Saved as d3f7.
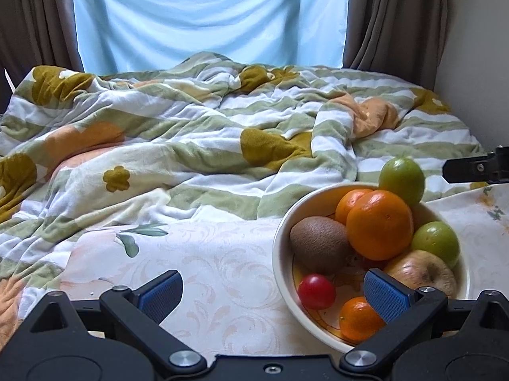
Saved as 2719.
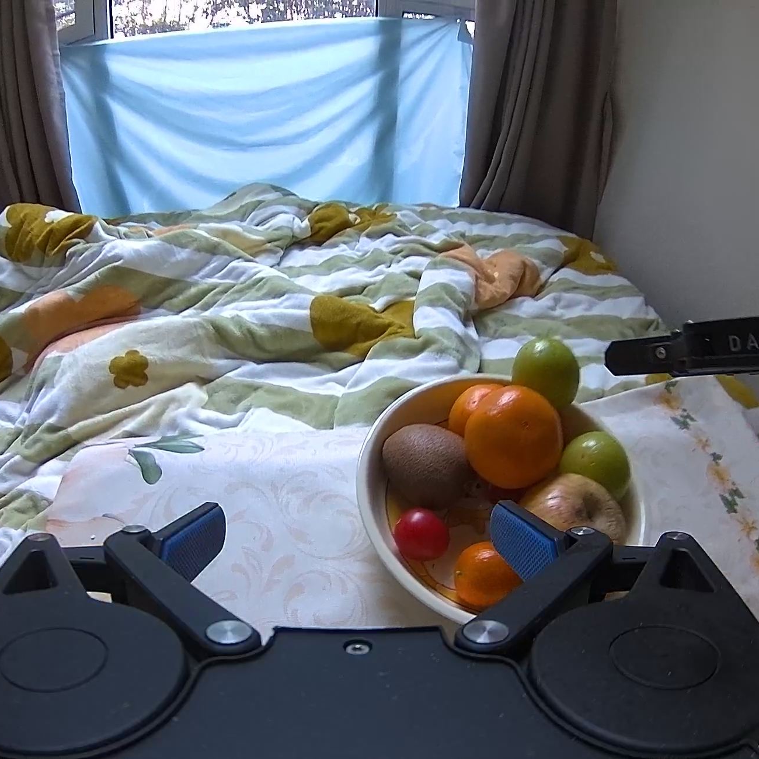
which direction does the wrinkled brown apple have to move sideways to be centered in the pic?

left

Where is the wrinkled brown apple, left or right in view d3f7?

right

